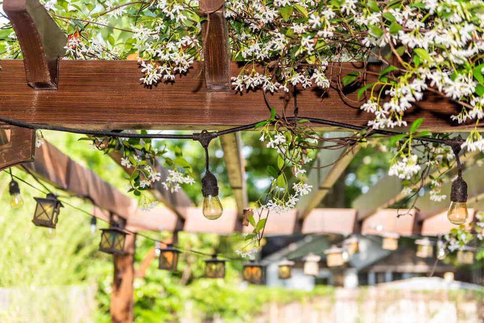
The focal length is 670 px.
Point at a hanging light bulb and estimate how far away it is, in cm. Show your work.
Pixel: (458, 193)
Edge pixels: (458, 137), (459, 224)
Span in pixels = sqrt((459 - 458)**2 + (224 - 137)**2) = 87 px
True span ~ 21.2 cm
Distance = focal length * true span / span in pixels = 670 * 21.2 / 87 = 163.3 cm
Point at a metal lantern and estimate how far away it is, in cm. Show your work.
Pixel: (47, 211)
Edge pixels: (42, 226), (52, 193)
Span in pixels = sqrt((52 - 42)**2 + (226 - 193)**2) = 34 px
True span ~ 11.9 cm
Distance = focal length * true span / span in pixels = 670 * 11.9 / 34 = 234.5 cm
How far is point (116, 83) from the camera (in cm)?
162.8
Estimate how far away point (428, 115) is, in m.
1.596
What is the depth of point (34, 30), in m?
1.530
